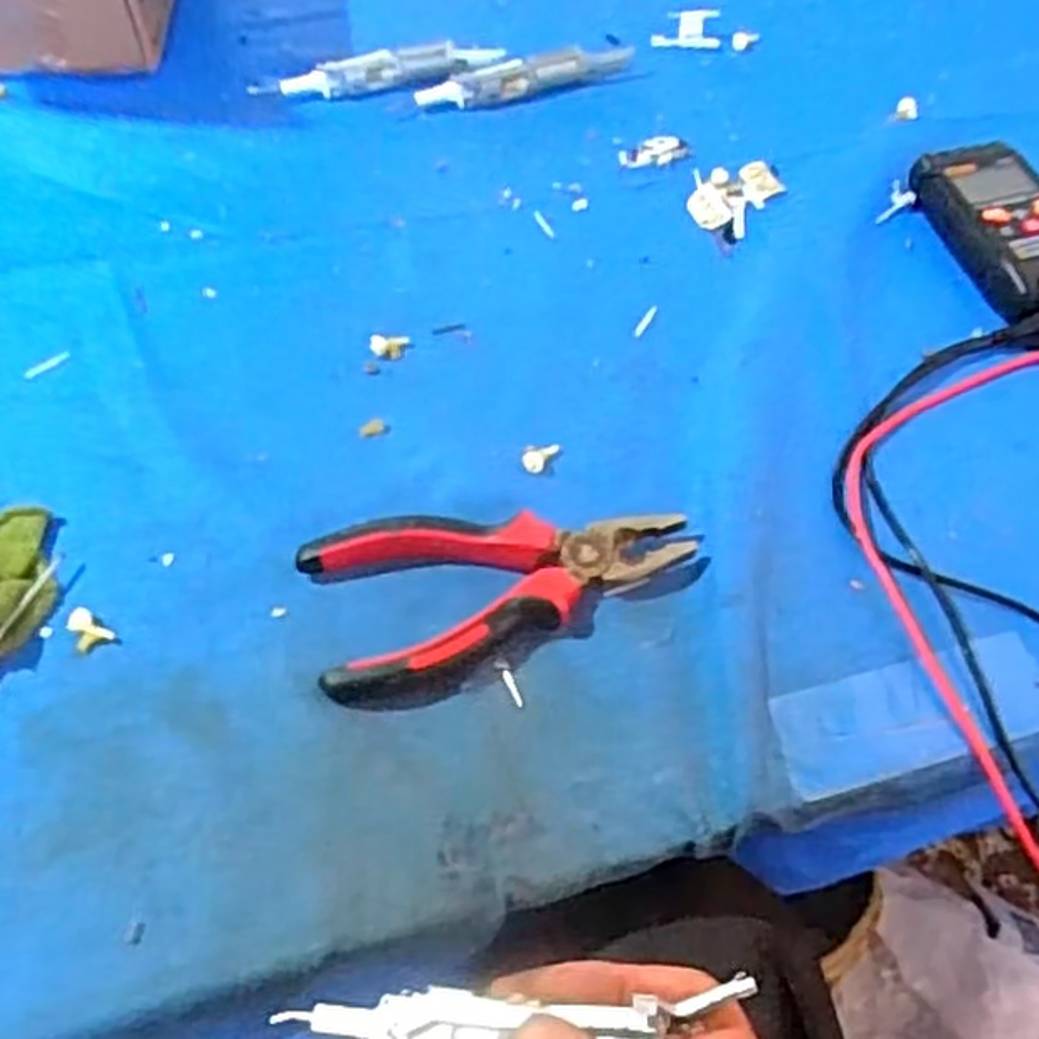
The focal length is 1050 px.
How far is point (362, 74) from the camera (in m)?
0.61
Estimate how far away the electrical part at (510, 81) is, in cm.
62.2
